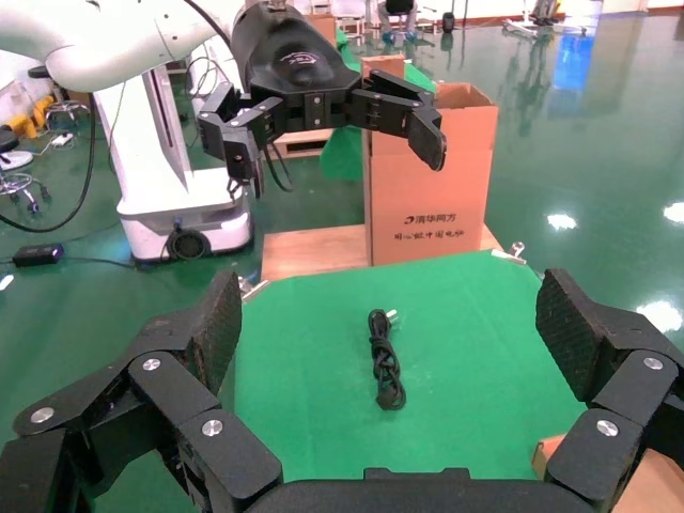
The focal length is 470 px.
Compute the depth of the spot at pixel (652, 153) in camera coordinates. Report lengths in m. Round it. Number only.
2.6
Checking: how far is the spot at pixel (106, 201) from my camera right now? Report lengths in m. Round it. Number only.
2.8
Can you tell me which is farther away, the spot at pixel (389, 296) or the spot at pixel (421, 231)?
spot at pixel (421, 231)
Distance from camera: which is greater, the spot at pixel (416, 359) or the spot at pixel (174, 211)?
spot at pixel (174, 211)
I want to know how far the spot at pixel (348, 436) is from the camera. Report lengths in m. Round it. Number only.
0.6
